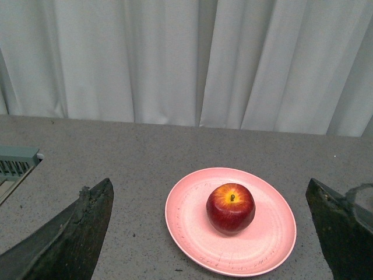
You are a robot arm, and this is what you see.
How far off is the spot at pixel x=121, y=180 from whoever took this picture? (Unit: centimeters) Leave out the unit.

50.1

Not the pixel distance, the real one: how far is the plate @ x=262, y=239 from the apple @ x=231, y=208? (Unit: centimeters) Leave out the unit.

9.2

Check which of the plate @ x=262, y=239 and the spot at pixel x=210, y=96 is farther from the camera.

spot at pixel x=210, y=96

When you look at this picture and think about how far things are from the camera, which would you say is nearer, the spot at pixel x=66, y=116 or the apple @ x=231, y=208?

apple @ x=231, y=208

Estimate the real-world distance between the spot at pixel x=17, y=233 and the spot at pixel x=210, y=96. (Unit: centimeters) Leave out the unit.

52.0

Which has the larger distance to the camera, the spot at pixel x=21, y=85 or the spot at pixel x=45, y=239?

spot at pixel x=21, y=85

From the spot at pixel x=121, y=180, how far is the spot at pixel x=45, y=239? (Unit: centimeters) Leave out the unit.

45.1

